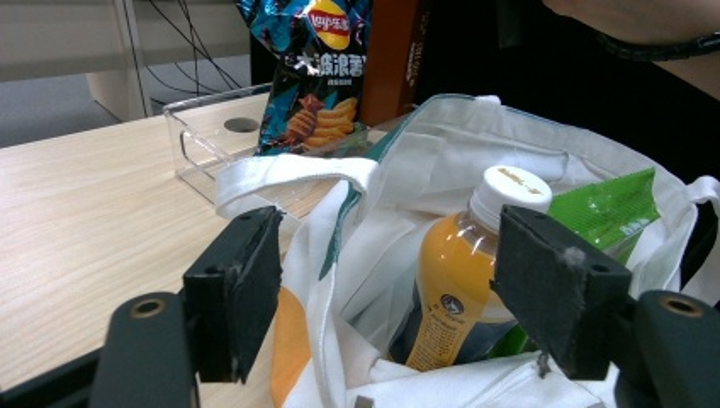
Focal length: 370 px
### Would you say the orange drink bottle at pixel (459,272) is behind the green packet at pixel (608,208), depth-wise, from the camera's view?
1) Yes
2) No
2) No

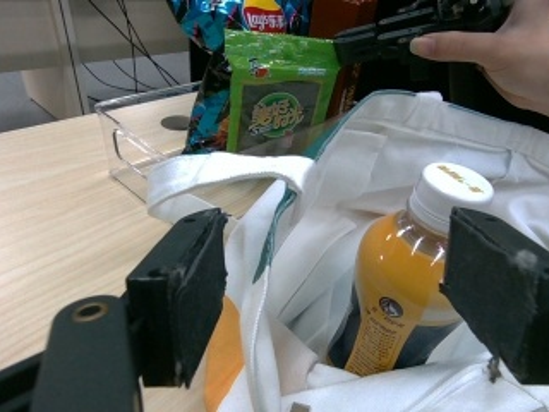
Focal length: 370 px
### Would you say the orange bottle at pixel (404,284) is behind pixel (275,131), depth-wise, from the camera's view?
1) No
2) Yes
1) No

